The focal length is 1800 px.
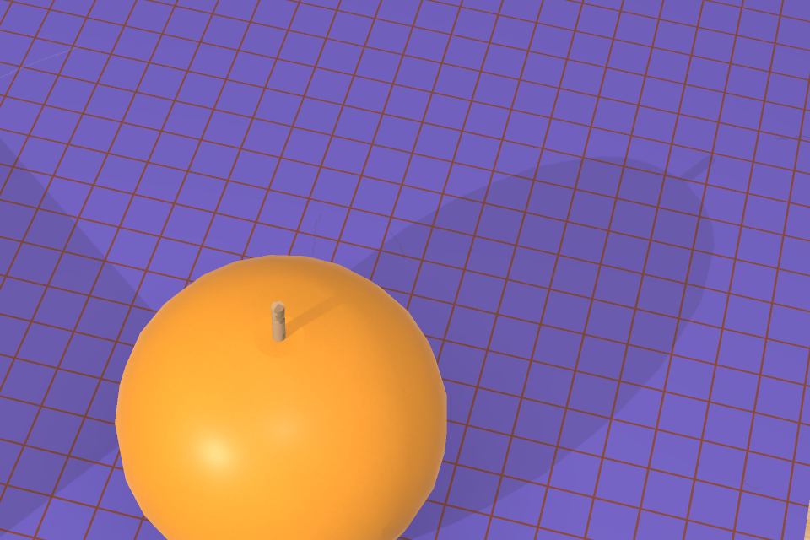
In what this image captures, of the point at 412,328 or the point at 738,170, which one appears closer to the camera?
the point at 412,328

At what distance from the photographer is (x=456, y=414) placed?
405 millimetres

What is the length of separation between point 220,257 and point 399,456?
3.99 inches

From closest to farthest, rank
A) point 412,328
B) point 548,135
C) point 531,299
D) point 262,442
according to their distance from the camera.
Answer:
point 262,442 → point 412,328 → point 531,299 → point 548,135

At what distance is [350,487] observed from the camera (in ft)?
1.113

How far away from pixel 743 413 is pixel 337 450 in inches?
4.48

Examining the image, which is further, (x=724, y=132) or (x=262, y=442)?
(x=724, y=132)

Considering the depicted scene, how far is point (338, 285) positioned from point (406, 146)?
0.102m

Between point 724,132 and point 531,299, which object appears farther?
point 724,132

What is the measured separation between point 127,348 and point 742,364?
5.56 inches

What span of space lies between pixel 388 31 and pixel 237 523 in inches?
6.85

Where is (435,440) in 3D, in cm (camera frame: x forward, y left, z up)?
(35.6, -0.6, -3.4)

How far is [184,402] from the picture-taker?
339mm

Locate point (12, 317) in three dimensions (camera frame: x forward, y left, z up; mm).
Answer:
(416, 91, -11)

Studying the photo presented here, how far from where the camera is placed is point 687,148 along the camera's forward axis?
452 mm

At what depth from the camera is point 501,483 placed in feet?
1.297

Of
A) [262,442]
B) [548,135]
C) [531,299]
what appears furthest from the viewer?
[548,135]

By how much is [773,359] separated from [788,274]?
0.98 inches

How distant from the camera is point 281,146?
44.8 centimetres

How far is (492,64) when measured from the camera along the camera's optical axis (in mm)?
466

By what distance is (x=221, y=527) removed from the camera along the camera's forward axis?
341mm

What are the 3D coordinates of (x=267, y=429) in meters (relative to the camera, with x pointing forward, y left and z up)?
(0.335, 0.026, -0.030)

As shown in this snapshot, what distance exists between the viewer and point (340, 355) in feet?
1.121
